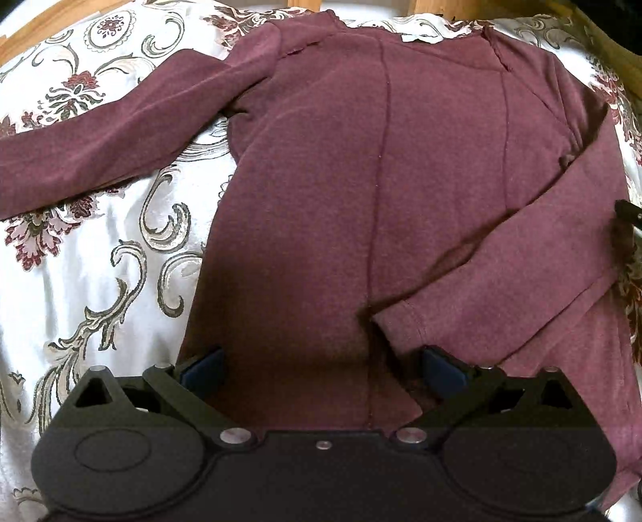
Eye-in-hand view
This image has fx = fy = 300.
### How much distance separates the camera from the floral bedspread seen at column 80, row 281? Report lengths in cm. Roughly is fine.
15

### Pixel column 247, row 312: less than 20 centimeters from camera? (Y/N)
Y

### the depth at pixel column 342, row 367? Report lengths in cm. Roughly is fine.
15

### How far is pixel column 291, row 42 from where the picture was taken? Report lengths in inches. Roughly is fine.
9

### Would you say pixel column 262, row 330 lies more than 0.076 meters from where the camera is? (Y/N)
Y

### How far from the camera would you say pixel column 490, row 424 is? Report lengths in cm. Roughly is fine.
6

